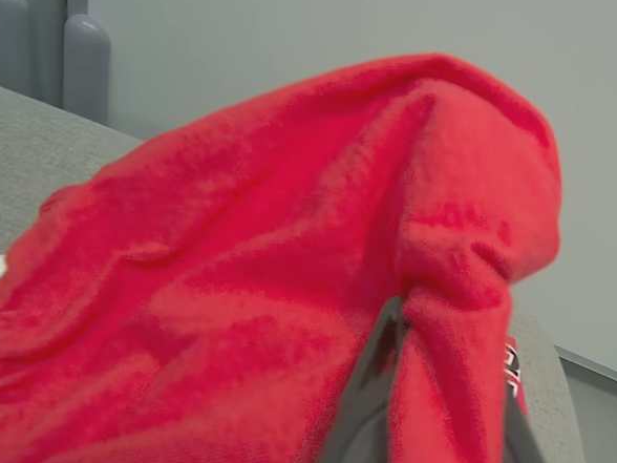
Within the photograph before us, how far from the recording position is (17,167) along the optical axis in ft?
0.832

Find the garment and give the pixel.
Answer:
(184, 353)

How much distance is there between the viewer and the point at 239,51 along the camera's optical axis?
53.8 centimetres

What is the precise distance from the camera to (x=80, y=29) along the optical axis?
0.556m

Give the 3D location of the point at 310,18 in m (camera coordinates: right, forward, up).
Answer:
(0.005, 0.496, 0.192)

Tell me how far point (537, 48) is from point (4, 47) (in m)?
0.509

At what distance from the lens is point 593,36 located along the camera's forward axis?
1.424 feet

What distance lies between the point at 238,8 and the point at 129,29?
11.3 centimetres

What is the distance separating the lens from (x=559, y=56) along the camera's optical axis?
0.454 m

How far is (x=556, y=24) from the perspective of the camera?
43.7 cm

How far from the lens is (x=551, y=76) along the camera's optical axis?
468 mm

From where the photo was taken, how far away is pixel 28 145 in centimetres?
26.5

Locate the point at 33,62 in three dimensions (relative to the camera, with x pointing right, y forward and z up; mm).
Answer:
(-265, 599, 165)
